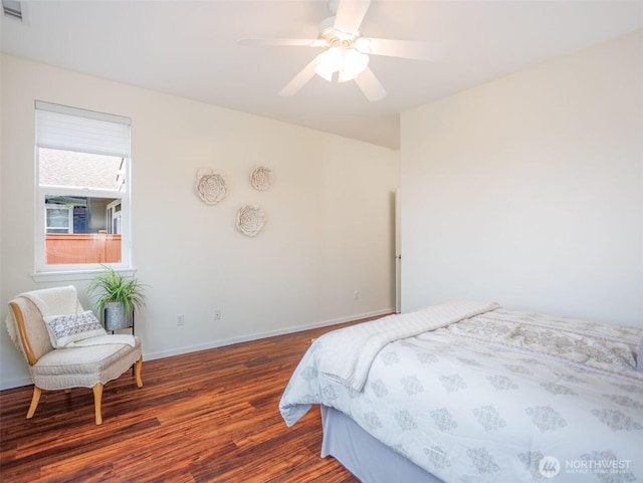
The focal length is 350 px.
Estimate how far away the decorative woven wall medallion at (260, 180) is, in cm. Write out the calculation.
Edges: (260, 165), (260, 191)
True size ≈ 29.0 cm
Size in pixels = 191 − 165 = 26 px
Depth = focal length × true size / size in pixels = 350 × 29.0 / 26 = 390.4 cm
